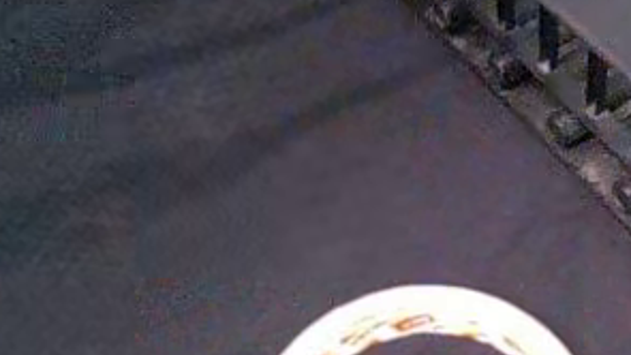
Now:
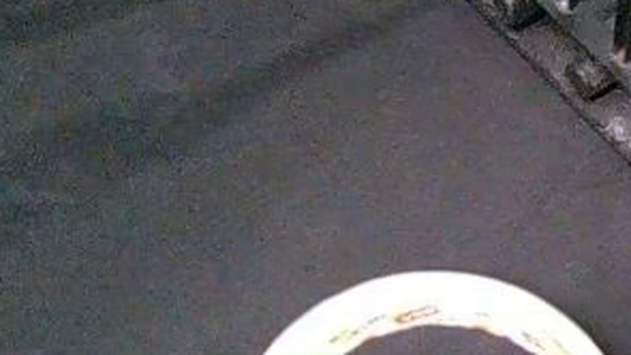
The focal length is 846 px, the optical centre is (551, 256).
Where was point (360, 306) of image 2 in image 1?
[366, 314]
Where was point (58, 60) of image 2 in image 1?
[115, 109]
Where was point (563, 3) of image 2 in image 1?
[545, 65]
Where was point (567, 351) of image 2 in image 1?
out of view
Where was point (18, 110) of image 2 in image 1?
[79, 149]
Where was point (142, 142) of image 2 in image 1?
[185, 177]
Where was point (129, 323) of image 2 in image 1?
[169, 327]
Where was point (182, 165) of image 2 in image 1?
[219, 197]
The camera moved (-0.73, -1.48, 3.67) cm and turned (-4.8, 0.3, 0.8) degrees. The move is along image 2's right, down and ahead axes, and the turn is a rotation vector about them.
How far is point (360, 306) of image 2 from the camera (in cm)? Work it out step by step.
Match in image 1: (366, 314)
Lens distortion: small
Without the rotation = (366, 314) rotated by (4.8, -0.3, -0.8) degrees = (362, 246)
Parallax in y = 246 − 306 = -60 px
Pixels from centre = 246 − 256 = -10 px
Depth = (focal length × move down − pixels from centre × move ahead) / parallax = (846 × (-1.48) − (-10) × 3.67) / (-60) = (-1252.08 − (-36.7)) / (-60) = -1215.38 / (-60) = 20.3 cm
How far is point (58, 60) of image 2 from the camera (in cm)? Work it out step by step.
Match in image 1: (115, 109)
Lens distortion: small
Without the rotation = (115, 109) rotated by (4.8, -0.3, -0.8) degrees = (99, 41)
Parallax in x = 99 − 58 = 41 px
Pixels from centre = 99 − 551 = -452 px
Depth = (focal length × move right − pixels from centre × move ahead) / parallax = (846 × (-0.73) − (-452) × 3.67) / 41 = (-617.58 − (-1658.84)) / 41 = 1041.26 / 41 = 25.4 cm
